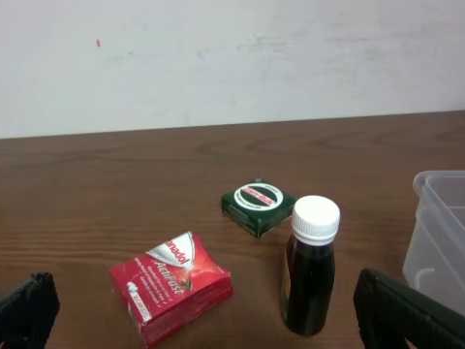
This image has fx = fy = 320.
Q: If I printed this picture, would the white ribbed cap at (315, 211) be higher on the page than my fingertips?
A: Yes.
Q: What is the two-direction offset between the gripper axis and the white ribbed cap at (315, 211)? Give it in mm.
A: It's 78 mm right and 41 mm down in the gripper's frame.
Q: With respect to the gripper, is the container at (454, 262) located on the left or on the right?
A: right
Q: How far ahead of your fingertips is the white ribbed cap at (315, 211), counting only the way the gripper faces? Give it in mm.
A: That'd be 105 mm.
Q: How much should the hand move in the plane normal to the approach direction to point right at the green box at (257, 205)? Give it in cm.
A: Aligning the claw with the green box at (257, 205) in the tool frame takes 6.7 cm right and 11.4 cm down.
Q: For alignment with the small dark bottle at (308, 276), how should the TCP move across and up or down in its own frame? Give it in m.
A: Move 0.077 m right and 0.087 m down.
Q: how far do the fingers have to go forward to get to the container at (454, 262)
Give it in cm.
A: Approx. 8.8 cm.
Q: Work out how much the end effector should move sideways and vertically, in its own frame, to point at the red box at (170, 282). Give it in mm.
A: The sideways and vertical offset from the gripper's axis to the red box at (170, 282) is 22 mm left and 123 mm down.
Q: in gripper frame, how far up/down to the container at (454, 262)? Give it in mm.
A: The gripper's vertical error to the container at (454, 262), expressed in its own frame, is 69 mm down.
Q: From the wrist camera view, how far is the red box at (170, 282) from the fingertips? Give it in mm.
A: Estimated at 177 mm.
